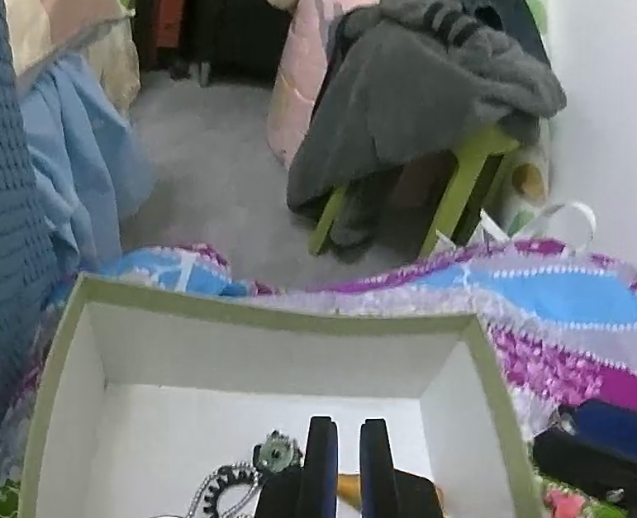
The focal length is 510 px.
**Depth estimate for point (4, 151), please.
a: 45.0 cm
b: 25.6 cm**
b

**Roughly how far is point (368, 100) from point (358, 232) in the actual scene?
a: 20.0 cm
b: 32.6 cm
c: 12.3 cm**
b

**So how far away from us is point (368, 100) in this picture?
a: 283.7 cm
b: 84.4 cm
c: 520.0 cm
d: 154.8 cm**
b

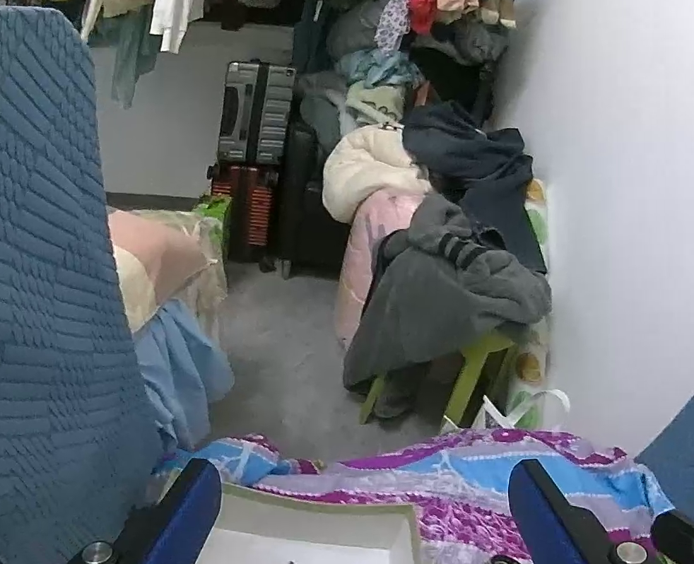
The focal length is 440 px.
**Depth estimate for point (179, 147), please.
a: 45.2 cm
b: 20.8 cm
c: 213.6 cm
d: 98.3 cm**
c

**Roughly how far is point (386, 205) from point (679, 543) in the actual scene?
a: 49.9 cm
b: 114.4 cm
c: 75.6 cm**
b

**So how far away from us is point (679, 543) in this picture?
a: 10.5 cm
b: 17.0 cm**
a

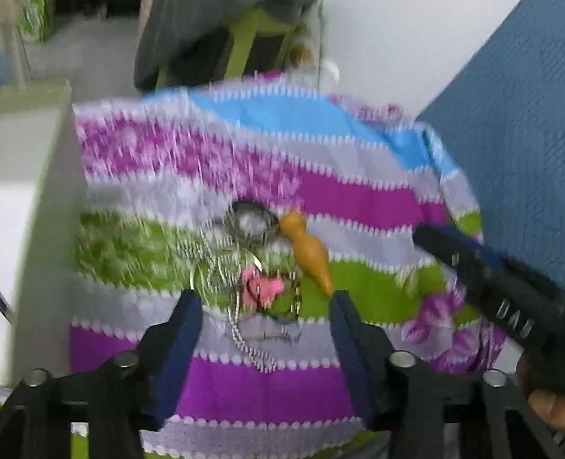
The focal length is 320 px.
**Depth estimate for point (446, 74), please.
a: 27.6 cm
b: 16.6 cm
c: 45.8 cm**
c

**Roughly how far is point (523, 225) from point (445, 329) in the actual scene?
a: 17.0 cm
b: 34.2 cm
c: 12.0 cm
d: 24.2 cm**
a

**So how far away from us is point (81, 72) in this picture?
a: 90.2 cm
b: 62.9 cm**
a

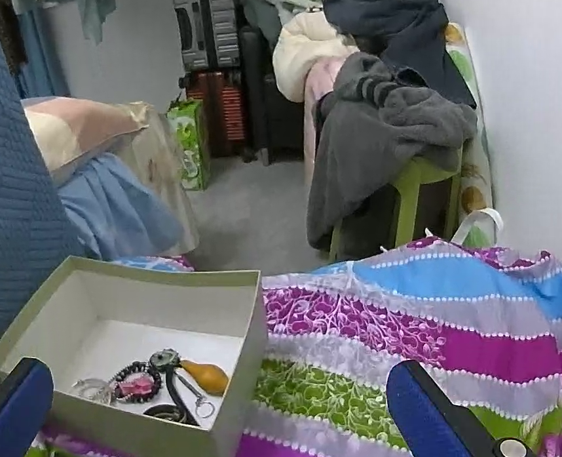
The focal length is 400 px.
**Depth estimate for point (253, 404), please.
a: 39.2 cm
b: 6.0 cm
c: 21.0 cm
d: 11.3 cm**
a

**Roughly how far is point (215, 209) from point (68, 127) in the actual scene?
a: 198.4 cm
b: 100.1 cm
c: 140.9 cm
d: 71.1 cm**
b

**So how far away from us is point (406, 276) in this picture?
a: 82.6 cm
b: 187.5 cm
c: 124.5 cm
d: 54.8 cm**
d

